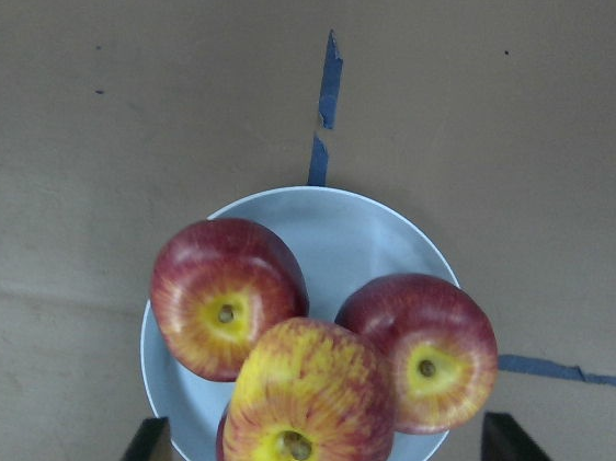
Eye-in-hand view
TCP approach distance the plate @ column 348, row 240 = 13cm
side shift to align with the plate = right 2cm
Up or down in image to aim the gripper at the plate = up
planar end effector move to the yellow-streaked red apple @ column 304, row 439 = left 1cm and down 1cm
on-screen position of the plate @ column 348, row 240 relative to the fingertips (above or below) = above
